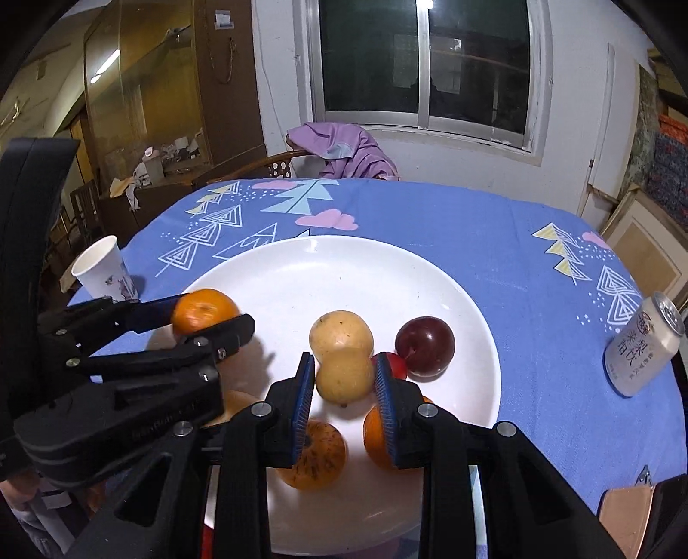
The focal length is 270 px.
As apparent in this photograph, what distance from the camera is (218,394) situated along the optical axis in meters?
0.085

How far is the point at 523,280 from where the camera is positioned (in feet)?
0.818

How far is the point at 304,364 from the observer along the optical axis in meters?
0.113

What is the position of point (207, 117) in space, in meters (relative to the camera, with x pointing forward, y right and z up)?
(0.791, -0.560, 0.716)

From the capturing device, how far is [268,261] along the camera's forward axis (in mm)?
249

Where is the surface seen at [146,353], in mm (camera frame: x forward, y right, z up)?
(82, -80, -24)

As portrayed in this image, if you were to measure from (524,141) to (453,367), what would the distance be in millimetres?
1336

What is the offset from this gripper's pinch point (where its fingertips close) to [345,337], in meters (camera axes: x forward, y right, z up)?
(0.038, -0.001, 0.008)

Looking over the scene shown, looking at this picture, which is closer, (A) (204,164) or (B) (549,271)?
(B) (549,271)

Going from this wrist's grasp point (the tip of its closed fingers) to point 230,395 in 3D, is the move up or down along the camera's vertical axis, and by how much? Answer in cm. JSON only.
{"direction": "down", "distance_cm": 2.3}

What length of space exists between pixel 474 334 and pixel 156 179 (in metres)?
1.355

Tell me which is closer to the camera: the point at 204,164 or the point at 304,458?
the point at 304,458

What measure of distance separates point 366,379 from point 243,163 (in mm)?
1252

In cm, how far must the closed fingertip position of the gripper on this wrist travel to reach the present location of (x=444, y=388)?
7.9

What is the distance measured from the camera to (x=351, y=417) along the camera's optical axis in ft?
0.511

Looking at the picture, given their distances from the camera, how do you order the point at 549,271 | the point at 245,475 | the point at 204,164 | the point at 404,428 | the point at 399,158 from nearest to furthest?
the point at 245,475 < the point at 404,428 < the point at 549,271 < the point at 204,164 < the point at 399,158

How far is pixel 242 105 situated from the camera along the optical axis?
3.104 feet

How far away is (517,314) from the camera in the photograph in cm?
21.6

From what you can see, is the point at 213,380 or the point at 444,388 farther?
the point at 444,388

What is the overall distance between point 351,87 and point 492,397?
143.0 cm

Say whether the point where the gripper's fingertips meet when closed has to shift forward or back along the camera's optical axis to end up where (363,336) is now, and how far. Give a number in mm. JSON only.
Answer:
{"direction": "forward", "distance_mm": 41}

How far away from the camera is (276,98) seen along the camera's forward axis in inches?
40.17

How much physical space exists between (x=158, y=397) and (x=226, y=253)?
0.275m

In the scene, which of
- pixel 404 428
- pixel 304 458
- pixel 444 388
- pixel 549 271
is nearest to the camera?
pixel 404 428

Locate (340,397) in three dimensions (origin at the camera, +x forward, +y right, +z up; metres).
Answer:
(0.118, -0.003, -0.049)

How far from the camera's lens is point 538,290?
237 millimetres

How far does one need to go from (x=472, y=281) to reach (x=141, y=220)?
4.810 ft
